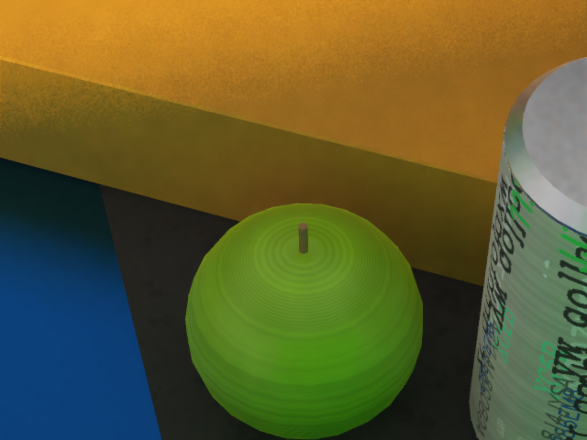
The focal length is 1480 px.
Operator: how far the spot at pixel (44, 129) from the spot at pixel (218, 160)
A) 0.11 metres B) 0.04 metres C) 0.06 metres D) 0.02 metres
Robot: C
Operator: how far the spot at pixel (570, 5) from the spot at pixel (391, 283)
A) 0.14 metres B) 0.07 metres
Robot: A
Operator: how far the spot at pixel (363, 214) from the spot at pixel (393, 323)
A) 0.12 metres B) 0.07 metres C) 0.04 metres
Robot: B
Operator: What distance separates the spot at pixel (47, 44) from the camera?
A) 1.07 metres B) 0.49 metres C) 2.33 metres D) 5.10 metres
Robot: B
Operator: the spot at pixel (570, 5) further than 0.3 metres from cam
A) Yes B) No
Robot: A
Operator: Does the camera see the spot at pixel (44, 129) at a greater distance than the spot at pixel (393, 323)?
A) No B) Yes
Robot: B
Operator: Which is farther away in this picture, the spot at pixel (391, 283) or the spot at pixel (363, 214)?
A) the spot at pixel (391, 283) B) the spot at pixel (363, 214)
Robot: B
Operator: How far back from the lens is the spot at pixel (218, 160)?
A) 1.52 metres B) 0.48 metres C) 0.86 metres
Robot: B
